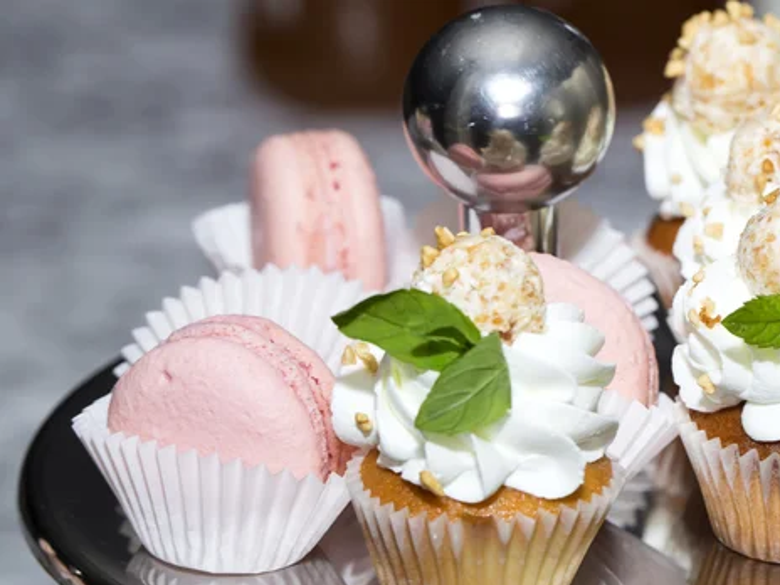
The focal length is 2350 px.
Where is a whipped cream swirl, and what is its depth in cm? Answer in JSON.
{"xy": [505, 444], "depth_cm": 42.0}
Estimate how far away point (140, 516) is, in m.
0.46
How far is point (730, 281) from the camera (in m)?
0.45
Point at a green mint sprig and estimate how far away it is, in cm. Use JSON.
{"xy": [437, 352], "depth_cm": 41.3}
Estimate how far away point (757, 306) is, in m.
0.43
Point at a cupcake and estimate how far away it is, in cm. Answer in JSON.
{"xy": [484, 434], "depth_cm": 41.8}
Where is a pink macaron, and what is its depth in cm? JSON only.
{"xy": [234, 397], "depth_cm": 44.1}
